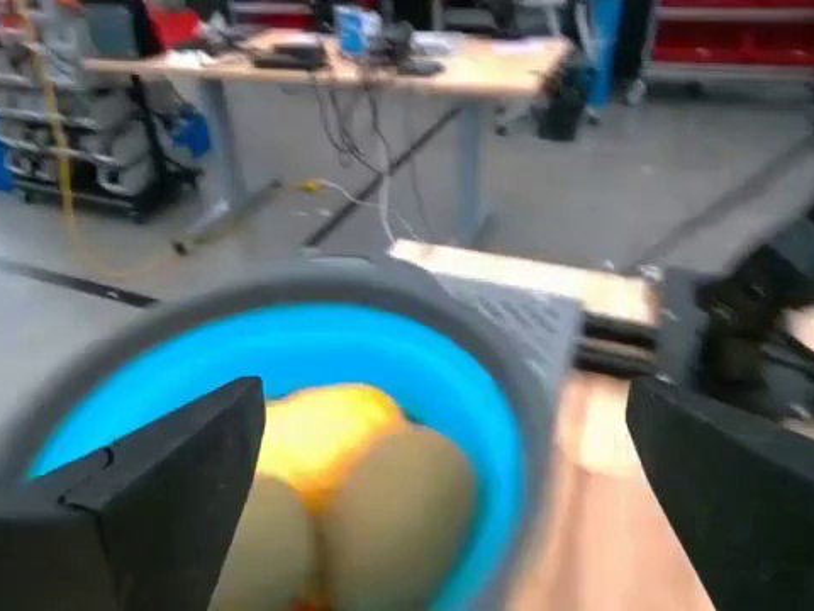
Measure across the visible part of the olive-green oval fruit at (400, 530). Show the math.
Physical size ≈ 4.4 cm
Opposite edges: (340, 490), (453, 565)
Size in the image = √((453 - 340)² + (565 - 490)²) = 136 px
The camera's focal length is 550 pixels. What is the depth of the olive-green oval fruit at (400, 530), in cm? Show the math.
Distance = focal length · physical size / size in the image = 550 · 4.4 / 136 = 17.8 cm
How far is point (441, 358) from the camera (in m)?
0.248
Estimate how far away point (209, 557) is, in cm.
8.3
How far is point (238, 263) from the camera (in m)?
2.388
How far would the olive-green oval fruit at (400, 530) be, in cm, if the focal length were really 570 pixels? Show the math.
Distance = focal length · physical size / size in the image = 570 · 4.4 / 136 = 18.4 cm
